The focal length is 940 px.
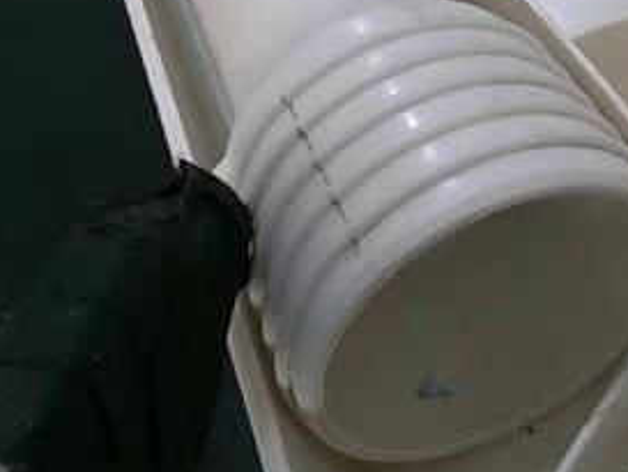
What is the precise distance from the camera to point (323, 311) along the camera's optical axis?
0.321ft

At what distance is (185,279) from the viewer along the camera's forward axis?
88 millimetres

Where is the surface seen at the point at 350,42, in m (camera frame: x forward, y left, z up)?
(0.105, -0.004, 0.022)

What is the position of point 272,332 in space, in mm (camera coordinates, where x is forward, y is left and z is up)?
(104, 4, -10)

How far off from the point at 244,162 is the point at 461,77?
27 mm

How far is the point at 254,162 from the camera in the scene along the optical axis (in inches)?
4.17

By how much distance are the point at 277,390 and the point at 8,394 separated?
42 mm

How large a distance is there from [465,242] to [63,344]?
4.4cm

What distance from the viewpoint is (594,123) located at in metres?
0.098

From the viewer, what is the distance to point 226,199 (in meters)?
0.095

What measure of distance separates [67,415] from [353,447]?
48 mm

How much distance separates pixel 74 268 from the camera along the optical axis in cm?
8.0

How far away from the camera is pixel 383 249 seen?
0.094 meters

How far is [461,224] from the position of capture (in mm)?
93

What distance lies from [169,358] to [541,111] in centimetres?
4.5

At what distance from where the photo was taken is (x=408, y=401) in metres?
0.113

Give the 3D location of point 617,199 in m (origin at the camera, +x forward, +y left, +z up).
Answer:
(0.095, -0.032, 0.004)

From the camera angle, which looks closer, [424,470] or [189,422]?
[189,422]

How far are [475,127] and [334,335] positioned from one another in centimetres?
2.6
